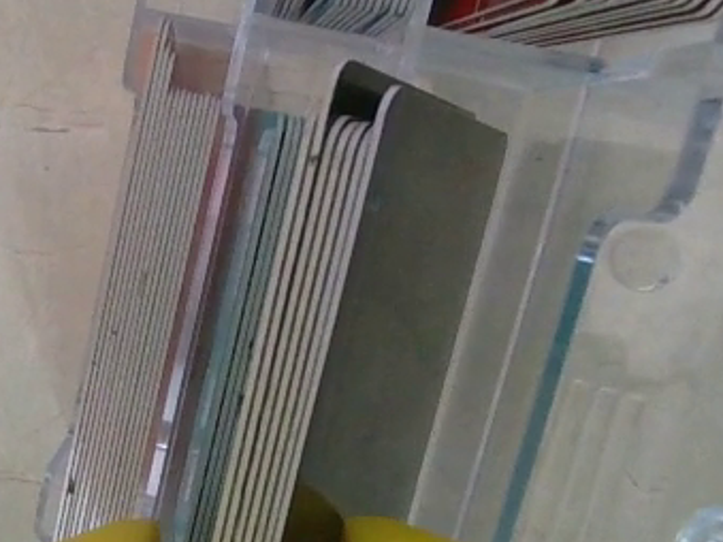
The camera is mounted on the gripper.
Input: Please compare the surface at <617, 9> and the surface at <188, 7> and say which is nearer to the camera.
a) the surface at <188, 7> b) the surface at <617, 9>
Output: b
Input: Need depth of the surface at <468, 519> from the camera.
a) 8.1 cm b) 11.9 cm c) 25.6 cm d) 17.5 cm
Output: d
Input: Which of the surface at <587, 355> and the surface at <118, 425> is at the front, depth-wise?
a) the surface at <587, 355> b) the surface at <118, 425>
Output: b
